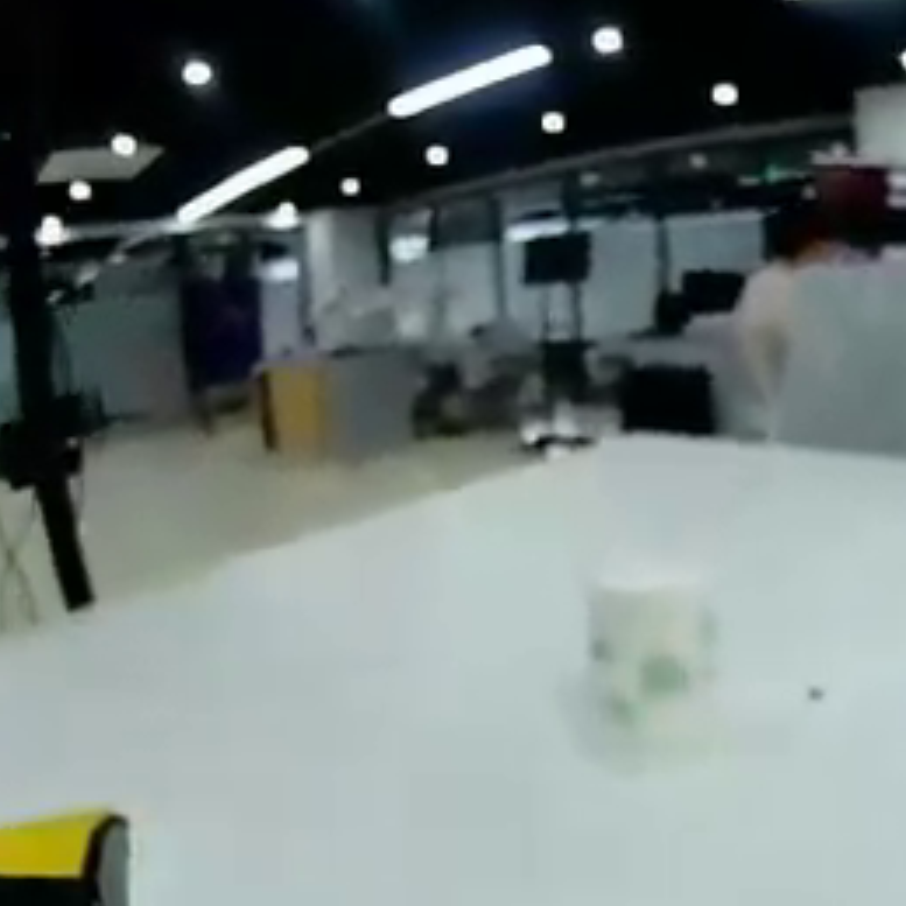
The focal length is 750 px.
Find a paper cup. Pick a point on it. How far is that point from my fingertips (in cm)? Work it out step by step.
Where the fingertips would meet: pixel (613, 809), depth ≈ 12.8 cm
Paper cup: pixel (648, 617), depth ≈ 29.5 cm
Forward = object depth − fingertip depth = 29.5 − 12.8 = 16.7 cm
Right of the fingertips ≈ 2.8 cm
Down from the fingertips ≈ -1.1 cm
Total distance = √(forward² + right² + down²) = √(16.7² + 2.8² + (-1.1)²) = 17.0 cm
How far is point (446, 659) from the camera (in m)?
0.42
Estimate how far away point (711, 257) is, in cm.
535.3
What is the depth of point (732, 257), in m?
5.31
